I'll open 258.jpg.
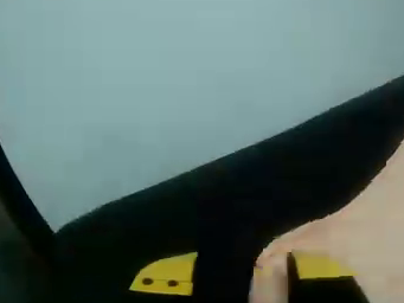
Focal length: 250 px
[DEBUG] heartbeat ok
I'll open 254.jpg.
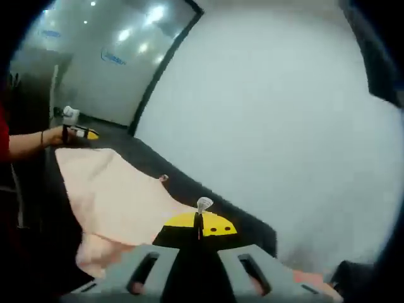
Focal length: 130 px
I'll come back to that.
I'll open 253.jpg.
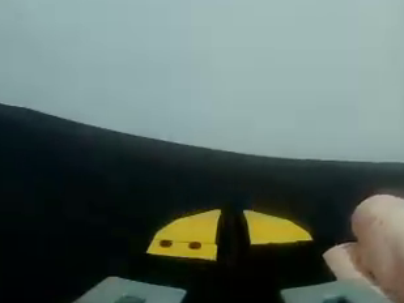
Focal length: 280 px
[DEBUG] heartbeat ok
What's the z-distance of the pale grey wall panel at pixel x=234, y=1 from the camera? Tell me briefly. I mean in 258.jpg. 46.2 centimetres or so.
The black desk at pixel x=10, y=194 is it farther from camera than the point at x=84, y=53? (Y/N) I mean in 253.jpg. N
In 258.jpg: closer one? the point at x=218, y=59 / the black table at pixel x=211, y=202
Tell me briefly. That's the black table at pixel x=211, y=202.
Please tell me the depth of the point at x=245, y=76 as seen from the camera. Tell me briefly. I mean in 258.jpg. About 51.9 centimetres.
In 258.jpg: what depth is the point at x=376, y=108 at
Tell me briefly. Estimated at 45.5 centimetres.
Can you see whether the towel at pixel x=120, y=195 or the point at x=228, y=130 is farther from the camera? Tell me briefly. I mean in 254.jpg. Farther: the point at x=228, y=130
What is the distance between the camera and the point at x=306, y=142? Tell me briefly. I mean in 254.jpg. Roughly 47.9 centimetres.
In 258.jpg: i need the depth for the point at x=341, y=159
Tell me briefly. Roughly 35.1 centimetres.
